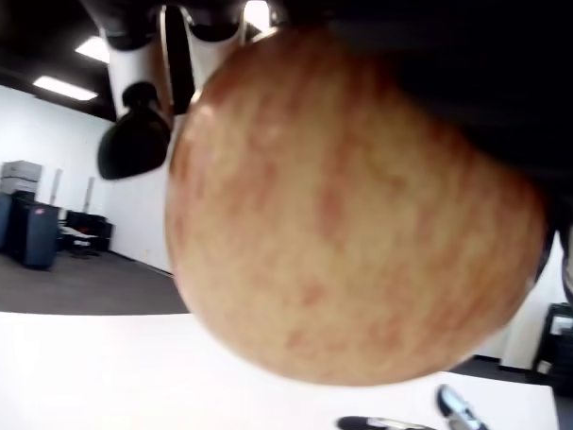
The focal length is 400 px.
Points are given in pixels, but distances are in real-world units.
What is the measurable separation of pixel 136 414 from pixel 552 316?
2.884 m

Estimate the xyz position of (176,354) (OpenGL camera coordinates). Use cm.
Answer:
(-16.7, -21.4, -56.0)

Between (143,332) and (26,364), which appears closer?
(26,364)

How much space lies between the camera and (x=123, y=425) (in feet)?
1.000

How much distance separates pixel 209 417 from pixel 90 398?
132 mm

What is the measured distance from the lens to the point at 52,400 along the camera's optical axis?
30.3 centimetres

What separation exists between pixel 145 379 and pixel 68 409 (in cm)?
14.5

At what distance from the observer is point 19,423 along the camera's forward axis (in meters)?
0.233

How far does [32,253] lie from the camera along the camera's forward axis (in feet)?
11.544

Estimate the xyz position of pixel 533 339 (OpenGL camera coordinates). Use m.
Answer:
(1.951, -0.969, -2.462)

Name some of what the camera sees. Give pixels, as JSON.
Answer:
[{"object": "apple", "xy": [349, 220]}]

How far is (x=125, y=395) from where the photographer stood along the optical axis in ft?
1.222

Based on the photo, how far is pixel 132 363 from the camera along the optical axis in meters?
0.475

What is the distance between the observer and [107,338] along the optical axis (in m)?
0.545

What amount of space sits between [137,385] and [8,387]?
0.557ft

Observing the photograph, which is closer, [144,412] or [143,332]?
[144,412]

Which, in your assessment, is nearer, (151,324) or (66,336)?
(66,336)

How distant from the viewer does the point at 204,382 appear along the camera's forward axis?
0.478 m
